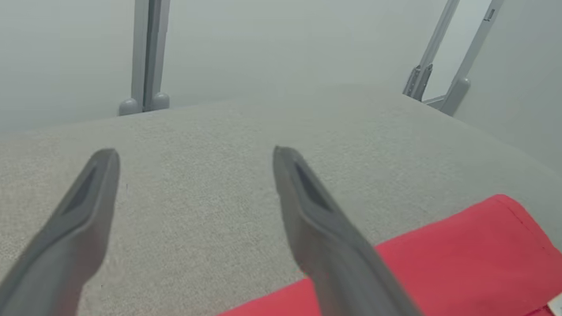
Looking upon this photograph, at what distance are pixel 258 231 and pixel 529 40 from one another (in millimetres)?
1088

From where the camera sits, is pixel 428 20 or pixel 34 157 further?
pixel 428 20

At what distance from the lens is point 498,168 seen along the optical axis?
1.839ft

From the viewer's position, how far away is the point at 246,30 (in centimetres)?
83.8

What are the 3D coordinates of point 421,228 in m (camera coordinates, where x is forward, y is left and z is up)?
(0.385, -0.124, -0.063)

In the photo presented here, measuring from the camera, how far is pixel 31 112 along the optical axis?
24.23 inches

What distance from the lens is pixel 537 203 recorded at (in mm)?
506

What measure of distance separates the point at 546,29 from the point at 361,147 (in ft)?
2.835

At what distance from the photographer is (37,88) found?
60.2cm

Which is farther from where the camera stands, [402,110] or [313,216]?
[402,110]

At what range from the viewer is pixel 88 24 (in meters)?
0.601

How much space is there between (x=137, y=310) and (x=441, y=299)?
8.63 inches

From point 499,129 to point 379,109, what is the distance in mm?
749

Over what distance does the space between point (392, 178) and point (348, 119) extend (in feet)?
0.450

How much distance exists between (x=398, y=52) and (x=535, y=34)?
0.332 metres

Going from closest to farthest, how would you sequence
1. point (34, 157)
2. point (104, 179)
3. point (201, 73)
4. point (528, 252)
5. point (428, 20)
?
point (104, 179) < point (34, 157) < point (528, 252) < point (201, 73) < point (428, 20)

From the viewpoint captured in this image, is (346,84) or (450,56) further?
(450,56)

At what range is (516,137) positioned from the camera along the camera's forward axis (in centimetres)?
119.0

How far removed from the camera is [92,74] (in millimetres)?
655

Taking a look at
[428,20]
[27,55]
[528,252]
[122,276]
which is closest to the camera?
[122,276]

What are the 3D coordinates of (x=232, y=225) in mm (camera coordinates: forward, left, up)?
(326, 40, -56)

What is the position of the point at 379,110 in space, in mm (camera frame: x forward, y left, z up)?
(631, -147, 75)

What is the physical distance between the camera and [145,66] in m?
0.734
